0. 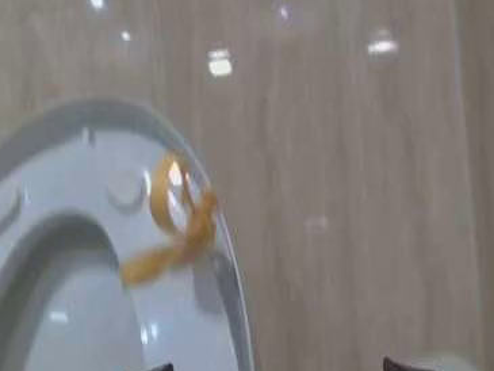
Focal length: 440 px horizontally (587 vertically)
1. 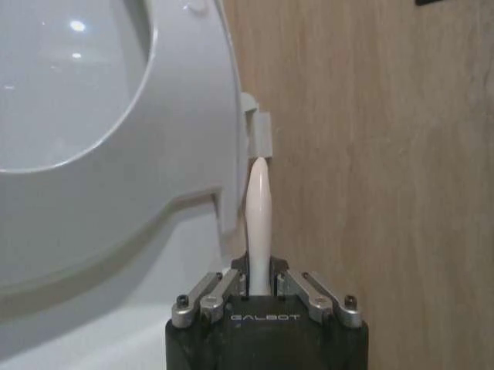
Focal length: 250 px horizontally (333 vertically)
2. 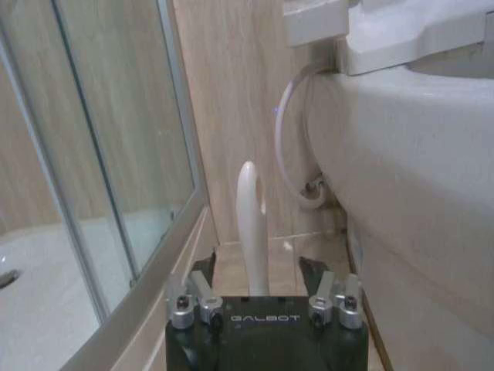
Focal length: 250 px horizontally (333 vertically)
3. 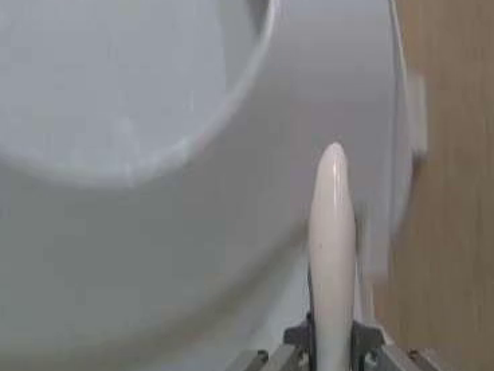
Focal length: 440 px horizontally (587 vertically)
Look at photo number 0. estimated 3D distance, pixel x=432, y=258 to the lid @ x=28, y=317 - 53.6 centimetres.
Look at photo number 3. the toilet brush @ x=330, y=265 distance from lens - 18.0 centimetres.
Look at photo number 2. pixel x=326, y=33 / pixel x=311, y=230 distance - 56.2 centimetres.
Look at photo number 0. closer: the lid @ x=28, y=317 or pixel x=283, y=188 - The lid @ x=28, y=317.
